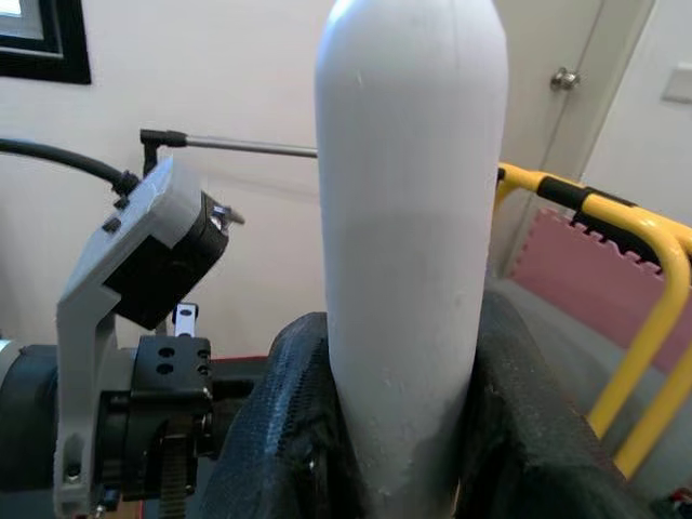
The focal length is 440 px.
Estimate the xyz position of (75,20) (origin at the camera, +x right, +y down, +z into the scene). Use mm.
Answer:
(-415, -356, 670)

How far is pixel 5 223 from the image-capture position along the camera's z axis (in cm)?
74.4

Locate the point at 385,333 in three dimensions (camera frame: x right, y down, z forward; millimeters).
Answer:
(5, 11, 61)

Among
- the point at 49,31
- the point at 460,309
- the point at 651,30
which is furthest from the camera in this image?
the point at 651,30

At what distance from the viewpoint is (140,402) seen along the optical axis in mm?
151

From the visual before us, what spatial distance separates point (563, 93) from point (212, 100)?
0.91 m

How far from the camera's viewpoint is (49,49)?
26.41 inches

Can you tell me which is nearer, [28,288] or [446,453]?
[446,453]

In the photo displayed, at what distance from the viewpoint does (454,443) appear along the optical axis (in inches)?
2.70

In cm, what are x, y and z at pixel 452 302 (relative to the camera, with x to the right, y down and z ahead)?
(1.5, 0.7, 6.0)

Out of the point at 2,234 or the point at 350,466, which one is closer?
the point at 350,466

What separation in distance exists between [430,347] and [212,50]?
814 millimetres

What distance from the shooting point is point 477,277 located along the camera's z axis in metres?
0.06

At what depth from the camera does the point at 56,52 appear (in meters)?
0.68

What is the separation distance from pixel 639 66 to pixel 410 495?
1.30 m

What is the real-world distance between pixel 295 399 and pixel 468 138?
1.71 inches

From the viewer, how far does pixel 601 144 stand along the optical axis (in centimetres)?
114.9

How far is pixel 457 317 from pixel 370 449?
0.03 meters

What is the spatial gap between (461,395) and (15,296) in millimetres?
965

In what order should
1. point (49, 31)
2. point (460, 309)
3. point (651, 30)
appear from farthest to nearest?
point (651, 30), point (49, 31), point (460, 309)

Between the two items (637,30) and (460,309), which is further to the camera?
(637,30)

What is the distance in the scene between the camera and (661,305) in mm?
734

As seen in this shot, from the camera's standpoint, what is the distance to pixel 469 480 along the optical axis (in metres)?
0.06
